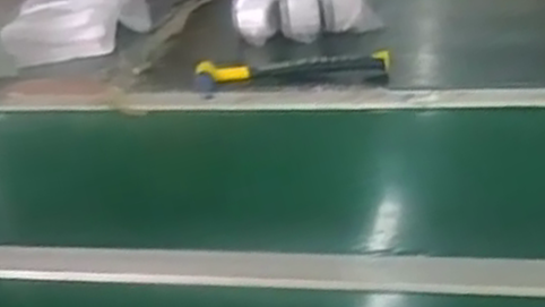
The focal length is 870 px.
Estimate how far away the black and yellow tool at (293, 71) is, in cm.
110.2
